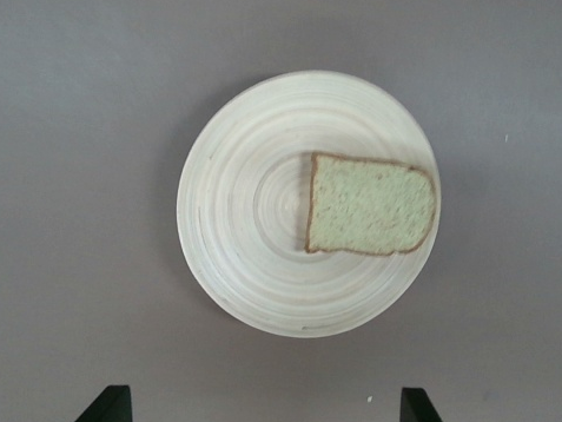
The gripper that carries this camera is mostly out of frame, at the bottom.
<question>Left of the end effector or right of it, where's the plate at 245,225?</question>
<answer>Left.</answer>
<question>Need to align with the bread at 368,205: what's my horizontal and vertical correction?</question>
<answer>93 mm to the right, 72 mm up.</answer>
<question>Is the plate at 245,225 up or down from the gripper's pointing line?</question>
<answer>Up.</answer>
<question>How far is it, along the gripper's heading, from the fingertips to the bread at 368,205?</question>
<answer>360 mm.</answer>
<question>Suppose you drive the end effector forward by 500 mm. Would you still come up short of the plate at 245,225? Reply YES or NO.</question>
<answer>NO.</answer>
